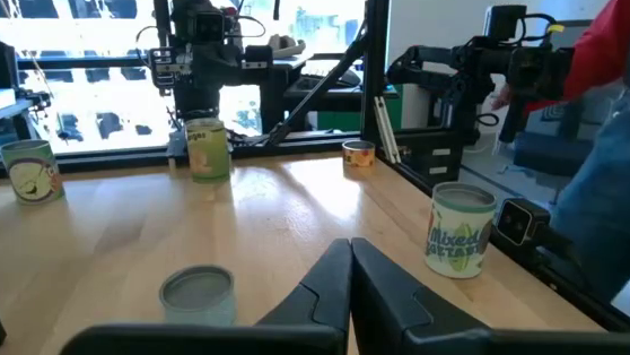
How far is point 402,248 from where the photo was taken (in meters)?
0.441

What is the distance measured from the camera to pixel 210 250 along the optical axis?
0.434 meters

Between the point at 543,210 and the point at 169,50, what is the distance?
52.4 cm

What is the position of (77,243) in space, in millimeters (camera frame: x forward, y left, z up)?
(447, 295, -82)

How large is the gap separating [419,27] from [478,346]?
3.255 metres

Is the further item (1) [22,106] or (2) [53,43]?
(2) [53,43]

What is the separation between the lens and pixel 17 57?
2.625 metres

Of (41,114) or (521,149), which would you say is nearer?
(521,149)

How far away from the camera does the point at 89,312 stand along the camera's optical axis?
0.335 metres

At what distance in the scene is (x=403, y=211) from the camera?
0.530 m

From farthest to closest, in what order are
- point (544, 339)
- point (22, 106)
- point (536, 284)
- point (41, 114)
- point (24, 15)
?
point (24, 15) → point (41, 114) → point (22, 106) → point (536, 284) → point (544, 339)

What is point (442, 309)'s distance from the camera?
0.063m

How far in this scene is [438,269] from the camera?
15.39 inches

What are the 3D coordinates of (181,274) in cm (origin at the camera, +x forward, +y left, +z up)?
(33.6, 12.5, -9.0)

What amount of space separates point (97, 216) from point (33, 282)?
0.148m

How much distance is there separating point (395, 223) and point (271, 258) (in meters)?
0.180

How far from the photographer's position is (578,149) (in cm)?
170.6

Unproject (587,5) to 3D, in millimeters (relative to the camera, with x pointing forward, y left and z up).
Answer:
(2618, -1937, 1221)

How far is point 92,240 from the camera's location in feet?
1.484

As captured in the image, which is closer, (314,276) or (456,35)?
(314,276)

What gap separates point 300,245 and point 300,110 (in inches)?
15.18

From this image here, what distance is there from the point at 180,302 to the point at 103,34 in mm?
3097

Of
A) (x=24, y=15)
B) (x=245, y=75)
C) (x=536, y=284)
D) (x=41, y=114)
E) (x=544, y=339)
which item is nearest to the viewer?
(x=544, y=339)
